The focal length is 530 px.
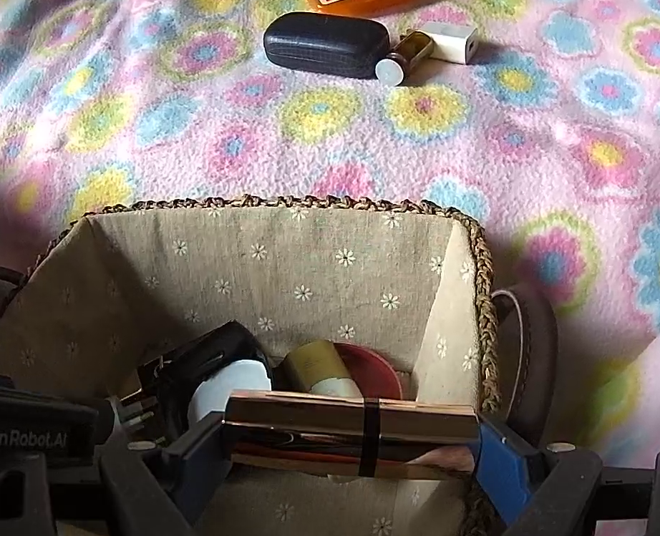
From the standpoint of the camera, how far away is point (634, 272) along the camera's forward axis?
239mm

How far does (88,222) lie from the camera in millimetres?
282

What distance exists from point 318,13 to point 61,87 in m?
0.21

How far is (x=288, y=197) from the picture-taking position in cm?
29.1

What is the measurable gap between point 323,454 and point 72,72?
397 mm

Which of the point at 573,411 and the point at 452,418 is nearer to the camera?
the point at 452,418

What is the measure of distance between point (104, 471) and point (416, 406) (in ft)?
0.25

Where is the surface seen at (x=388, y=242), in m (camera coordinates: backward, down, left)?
(-0.252, -0.012, -0.028)

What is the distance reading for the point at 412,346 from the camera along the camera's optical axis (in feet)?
0.92

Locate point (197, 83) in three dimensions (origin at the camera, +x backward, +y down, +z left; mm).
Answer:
(-355, -131, 94)

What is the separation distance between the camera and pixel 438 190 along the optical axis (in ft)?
0.92

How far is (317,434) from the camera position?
4.86 inches

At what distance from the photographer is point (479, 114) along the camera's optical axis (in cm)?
30.7

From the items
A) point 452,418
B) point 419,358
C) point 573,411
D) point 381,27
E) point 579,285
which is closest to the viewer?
point 452,418

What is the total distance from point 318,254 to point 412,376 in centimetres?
8.2

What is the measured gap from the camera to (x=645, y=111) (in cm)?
30.5

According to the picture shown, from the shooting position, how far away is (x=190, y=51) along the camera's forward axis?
0.38m

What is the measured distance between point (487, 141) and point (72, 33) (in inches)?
14.94

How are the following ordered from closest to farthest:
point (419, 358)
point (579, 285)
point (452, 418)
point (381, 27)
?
point (452, 418), point (579, 285), point (419, 358), point (381, 27)

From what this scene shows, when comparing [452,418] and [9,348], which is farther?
[9,348]

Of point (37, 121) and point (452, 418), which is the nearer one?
point (452, 418)

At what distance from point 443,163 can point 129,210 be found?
0.17 m

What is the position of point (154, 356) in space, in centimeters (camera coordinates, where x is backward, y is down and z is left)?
(-31.4, 5.3, 10.8)
